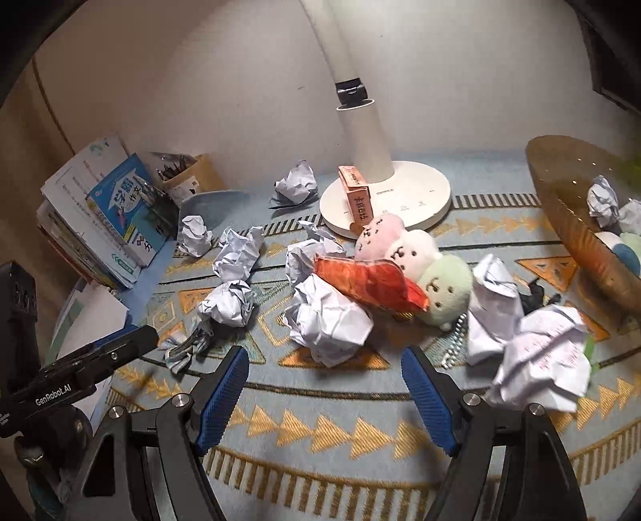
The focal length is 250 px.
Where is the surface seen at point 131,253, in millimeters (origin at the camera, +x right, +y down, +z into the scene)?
(-395, -61, 391)

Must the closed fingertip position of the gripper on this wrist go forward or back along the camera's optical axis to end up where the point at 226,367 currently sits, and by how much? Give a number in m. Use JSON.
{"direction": "back", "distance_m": 0.036}

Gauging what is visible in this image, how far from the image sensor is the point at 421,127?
27.4 cm

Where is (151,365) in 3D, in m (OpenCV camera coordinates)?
(-0.210, 0.100, 0.235)

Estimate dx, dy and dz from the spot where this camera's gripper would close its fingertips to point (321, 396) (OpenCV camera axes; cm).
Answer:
(-0.3, 4.3, 3.1)

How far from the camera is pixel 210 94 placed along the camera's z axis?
0.899 feet

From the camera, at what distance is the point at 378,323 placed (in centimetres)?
18.3

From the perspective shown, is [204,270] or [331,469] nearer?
[331,469]

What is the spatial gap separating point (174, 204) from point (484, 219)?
1.621 feet

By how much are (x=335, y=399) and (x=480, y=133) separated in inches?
14.93

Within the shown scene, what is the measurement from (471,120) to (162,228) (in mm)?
613

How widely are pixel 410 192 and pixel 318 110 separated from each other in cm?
18.1

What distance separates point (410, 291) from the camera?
0.137 m

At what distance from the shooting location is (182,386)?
20.2 cm

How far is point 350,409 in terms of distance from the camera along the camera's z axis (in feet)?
0.486

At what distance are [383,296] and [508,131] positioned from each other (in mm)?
343

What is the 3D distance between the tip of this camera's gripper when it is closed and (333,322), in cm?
2.1

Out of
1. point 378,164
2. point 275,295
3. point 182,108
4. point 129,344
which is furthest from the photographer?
point 182,108

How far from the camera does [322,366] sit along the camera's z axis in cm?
17.6

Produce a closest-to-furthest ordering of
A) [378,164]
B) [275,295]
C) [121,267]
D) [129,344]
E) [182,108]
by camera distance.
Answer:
[129,344], [275,295], [378,164], [182,108], [121,267]

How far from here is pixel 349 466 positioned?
0.402 feet

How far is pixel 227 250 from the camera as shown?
0.257 m

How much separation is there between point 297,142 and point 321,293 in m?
0.288

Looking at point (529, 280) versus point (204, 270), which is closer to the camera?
point (529, 280)

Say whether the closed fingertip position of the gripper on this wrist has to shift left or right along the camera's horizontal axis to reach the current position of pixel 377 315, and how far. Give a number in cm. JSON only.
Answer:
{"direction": "right", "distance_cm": 4.1}

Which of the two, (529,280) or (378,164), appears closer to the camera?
(529,280)

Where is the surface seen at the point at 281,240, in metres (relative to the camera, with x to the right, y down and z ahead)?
(-0.051, -0.052, 0.295)
